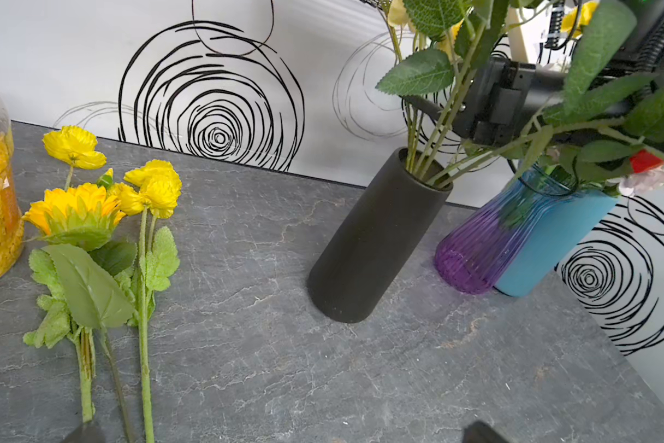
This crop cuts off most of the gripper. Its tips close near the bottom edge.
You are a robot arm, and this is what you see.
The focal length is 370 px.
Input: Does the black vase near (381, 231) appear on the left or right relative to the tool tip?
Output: It's right for the black vase near (381, 231).
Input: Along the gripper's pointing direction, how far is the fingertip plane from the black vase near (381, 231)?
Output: About 28.0 centimetres.
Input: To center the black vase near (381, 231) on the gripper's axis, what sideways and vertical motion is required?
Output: The gripper should go 10.2 centimetres right and 9.2 centimetres down.
